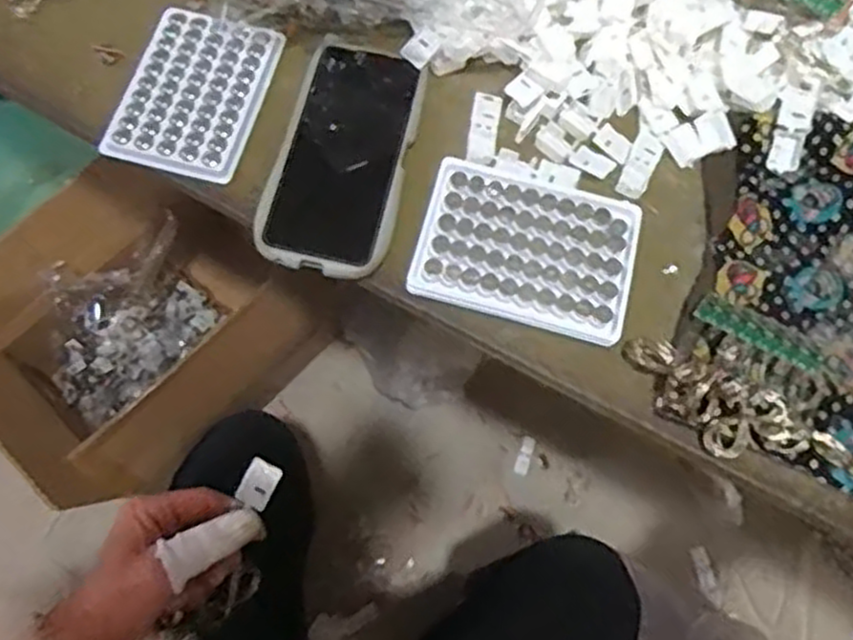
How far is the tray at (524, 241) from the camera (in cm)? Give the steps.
Edge pixels: (423, 221), (632, 279)
Real size ≈ 13.5 cm
Apparent size = √((632 − 423)² + (279 − 221)²) = 217 px
Focal length ≈ 750 px
Depth = focal length × real size / apparent size = 750 × 13.5 / 217 = 46.7 cm
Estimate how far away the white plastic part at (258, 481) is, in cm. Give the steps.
Edge pixels: (269, 462), (246, 507)
Real size ≈ 3.1 cm
Apparent size = √((269 − 246)² + (507 − 462)²) = 51 px
Depth = focal length × real size / apparent size = 750 × 3.1 / 51 = 45.6 cm
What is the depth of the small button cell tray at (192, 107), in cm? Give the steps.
Edge pixels: (221, 18), (163, 171)
Real size ≈ 11.3 cm
Apparent size = √((221 − 163)² + (171 − 18)²) = 164 px
Depth = focal length × real size / apparent size = 750 × 11.3 / 164 = 51.7 cm
